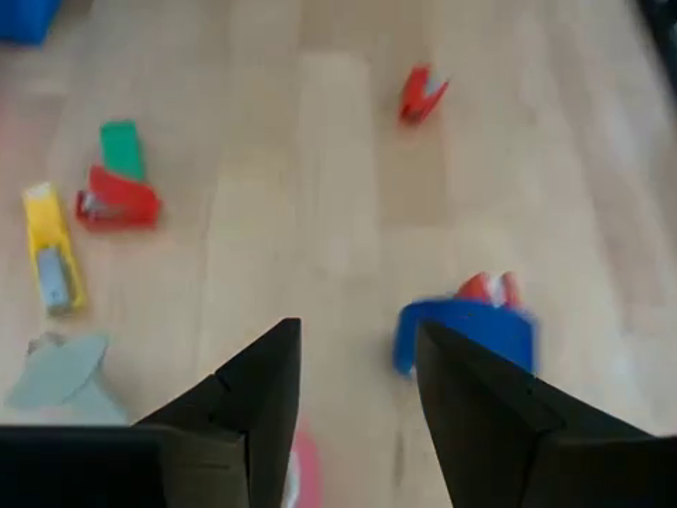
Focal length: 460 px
In the direction the gripper is pointing, how far off is the yellow stapler located at (51, 268)? No need to be exact.
Answer: About 11 centimetres.
How far away from the viewer does the grey stapler remover located at (58, 373) sit? No need to be exact.
Answer: About 17 centimetres.
how far in front of the tool tip is the small red stapler remover located at (488, 289), along the approach
No need to be exact.
Answer: About 13 centimetres.
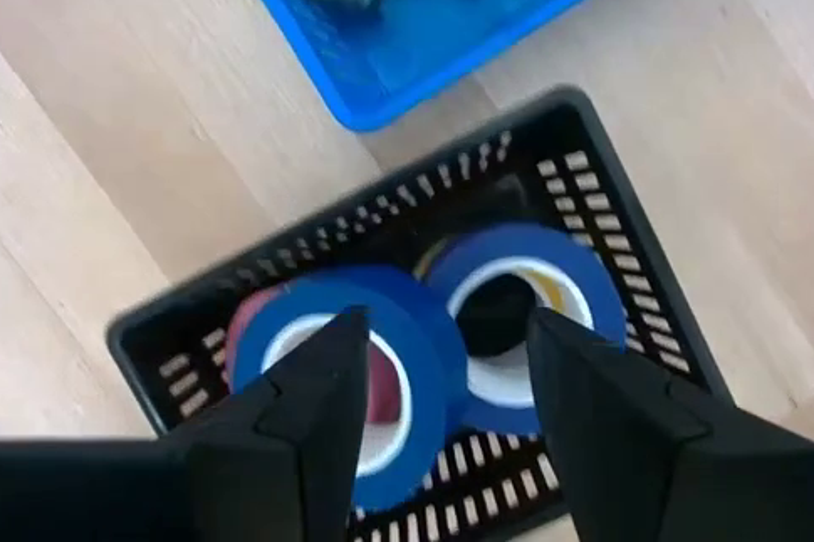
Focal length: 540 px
In the direction the gripper is pointing, how far off is the black basket located at (631, 282)? No need to be exact.
Answer: About 6 centimetres.
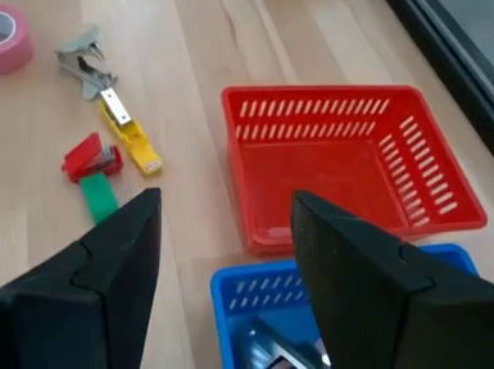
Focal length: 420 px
In the direction the gripper is pointing, how far off is the blue basket located at (290, 292)? No need to be exact.
Answer: About 10 centimetres.
